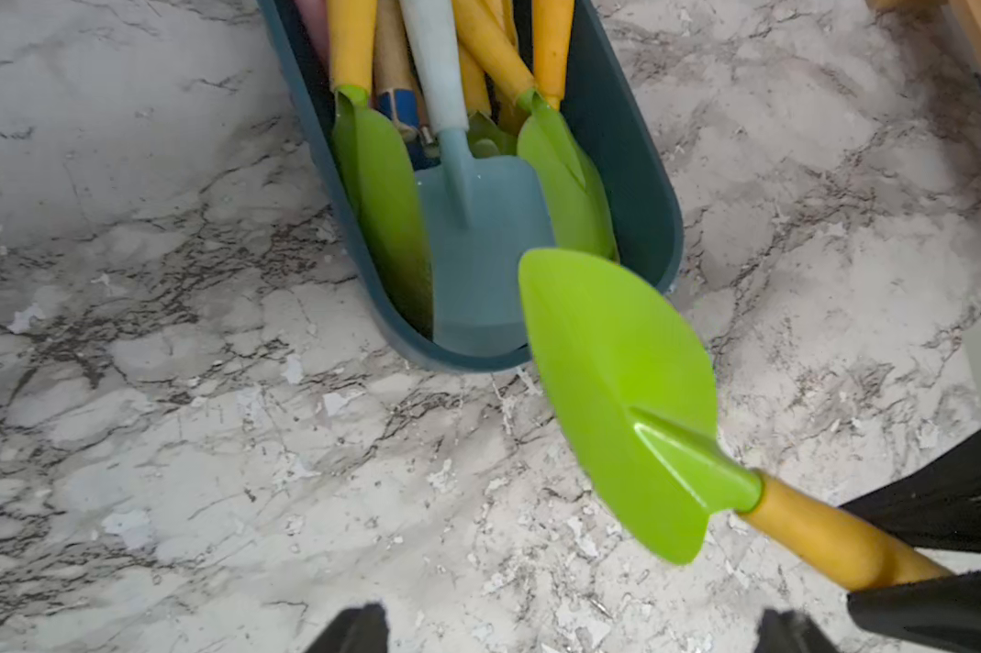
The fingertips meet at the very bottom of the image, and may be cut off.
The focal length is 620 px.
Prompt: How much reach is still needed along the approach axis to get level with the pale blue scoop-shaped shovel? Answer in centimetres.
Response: Around 21.0 centimetres forward.

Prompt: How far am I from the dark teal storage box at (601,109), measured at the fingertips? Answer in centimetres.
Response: Something like 29.2 centimetres.

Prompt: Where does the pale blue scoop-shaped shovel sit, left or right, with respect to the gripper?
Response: Easy: left.

